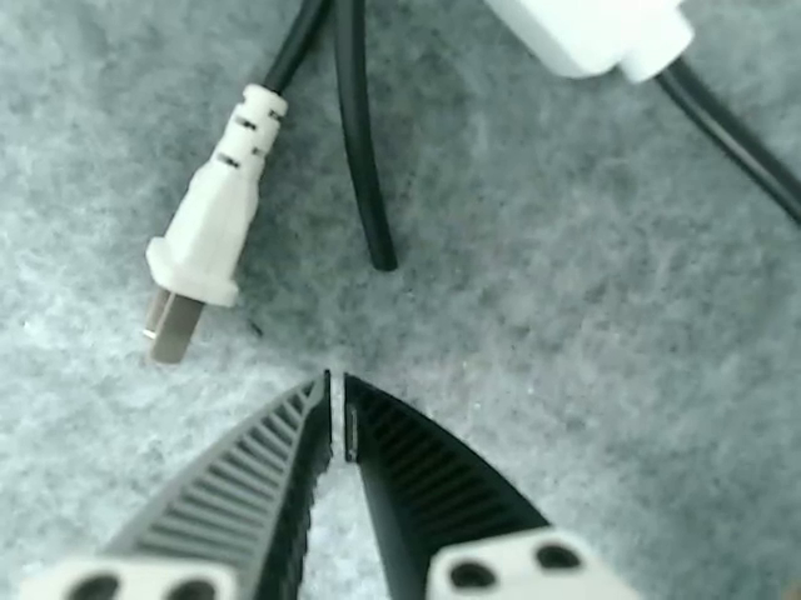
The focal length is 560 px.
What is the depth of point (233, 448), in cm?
9.8
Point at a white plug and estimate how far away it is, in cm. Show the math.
Position in the image: (582, 38)
Endpoints: (522, 41), (691, 41)
Size in pixels = 691 - 522 = 169 px
Real size ≈ 2.7 cm
Distance = focal length * real size / size in pixels = 560 * 2.7 / 169 = 8.9 cm
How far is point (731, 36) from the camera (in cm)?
10.1
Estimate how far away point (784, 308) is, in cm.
11.9
